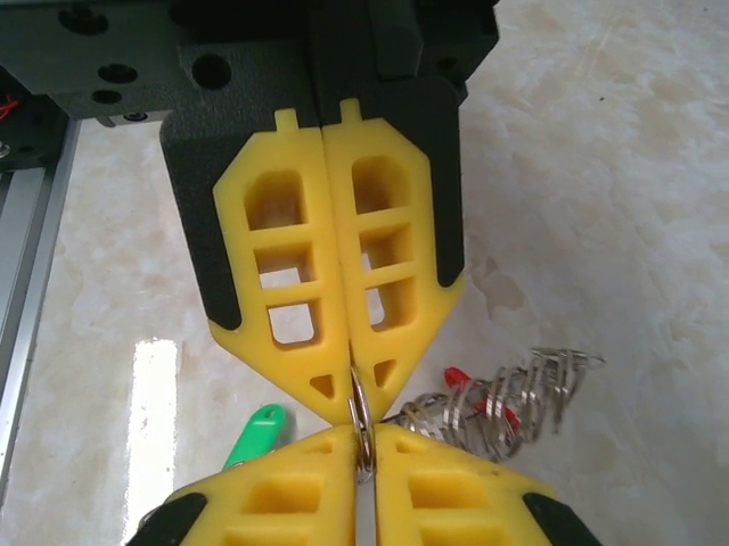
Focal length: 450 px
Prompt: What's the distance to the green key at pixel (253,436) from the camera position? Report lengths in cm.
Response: Looks like 21.8 cm.

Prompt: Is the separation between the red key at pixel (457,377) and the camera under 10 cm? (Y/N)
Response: N

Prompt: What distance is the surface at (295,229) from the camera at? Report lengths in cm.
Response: It's about 8.1 cm away.

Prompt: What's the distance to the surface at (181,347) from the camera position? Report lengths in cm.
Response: Its depth is about 25.6 cm.

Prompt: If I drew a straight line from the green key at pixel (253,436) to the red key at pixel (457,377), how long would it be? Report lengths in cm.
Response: Roughly 11.2 cm.

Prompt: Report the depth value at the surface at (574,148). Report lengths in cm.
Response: Maybe 35.3 cm.

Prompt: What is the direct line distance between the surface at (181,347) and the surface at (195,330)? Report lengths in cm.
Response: It comes to 1.2 cm.

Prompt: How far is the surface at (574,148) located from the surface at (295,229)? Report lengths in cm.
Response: 33.8 cm

